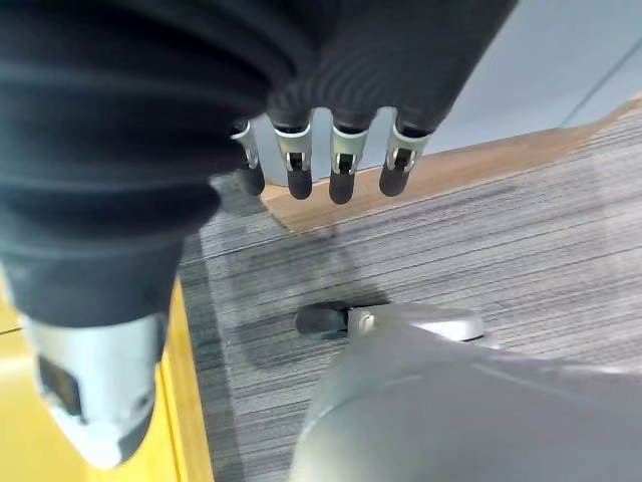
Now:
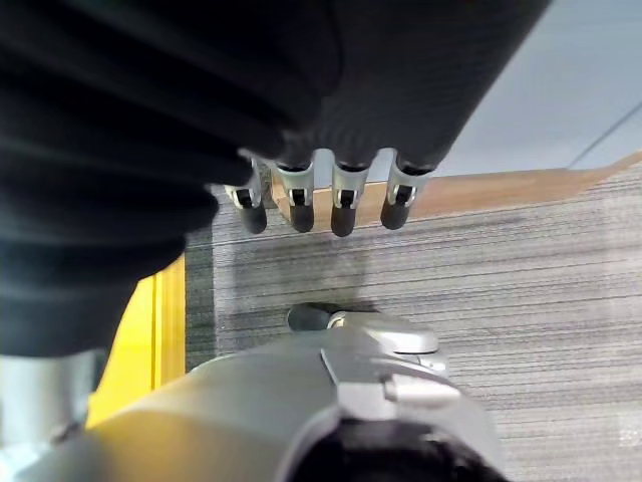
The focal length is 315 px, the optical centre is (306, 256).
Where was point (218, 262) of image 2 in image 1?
[213, 276]
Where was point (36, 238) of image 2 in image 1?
on the gripper
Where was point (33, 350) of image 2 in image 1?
moved
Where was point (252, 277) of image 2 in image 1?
[251, 286]
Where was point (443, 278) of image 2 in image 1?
[446, 258]
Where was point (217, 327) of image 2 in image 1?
[223, 343]
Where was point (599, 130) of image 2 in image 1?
[593, 80]
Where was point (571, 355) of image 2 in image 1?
[585, 317]
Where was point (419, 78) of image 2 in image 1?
moved
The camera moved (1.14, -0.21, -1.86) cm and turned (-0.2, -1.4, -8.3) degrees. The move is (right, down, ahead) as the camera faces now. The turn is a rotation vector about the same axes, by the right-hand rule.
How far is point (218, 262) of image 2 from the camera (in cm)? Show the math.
Same point in image 1: (213, 276)
Lens distortion: small
With the camera's turn undone = (213, 276) rotated by (0.2, 1.4, 8.3) degrees = (219, 262)
Shift in x = 219 - 218 = 1 px, too small to triangulate
Estimated depth ≈ 64.9 cm
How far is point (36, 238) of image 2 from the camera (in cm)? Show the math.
Same point in image 1: it moves with the camera, so can't triangulate
Estimated depth ≈ 5.3 cm
